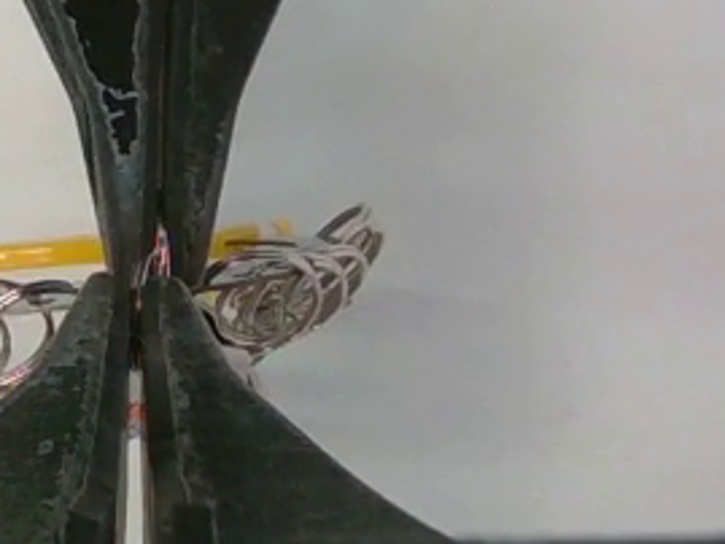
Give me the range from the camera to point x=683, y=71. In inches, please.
The depth is 17.6 inches.
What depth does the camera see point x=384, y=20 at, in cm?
It's roughly 38.9 centimetres from the lens.
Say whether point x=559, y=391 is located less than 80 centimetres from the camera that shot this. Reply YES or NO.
YES
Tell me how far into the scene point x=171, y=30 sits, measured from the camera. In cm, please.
Looks like 13.7 centimetres.
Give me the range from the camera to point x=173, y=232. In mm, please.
Around 161 millimetres.
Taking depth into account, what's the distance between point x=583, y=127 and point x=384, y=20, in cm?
8.3 centimetres or so.
